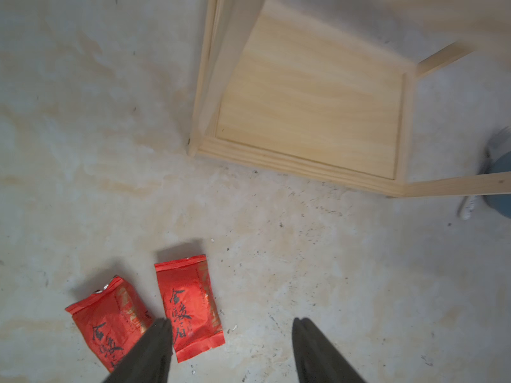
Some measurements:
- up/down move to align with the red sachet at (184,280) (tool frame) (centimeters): 8.2 down
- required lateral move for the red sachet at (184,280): left
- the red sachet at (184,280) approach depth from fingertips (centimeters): 10.5
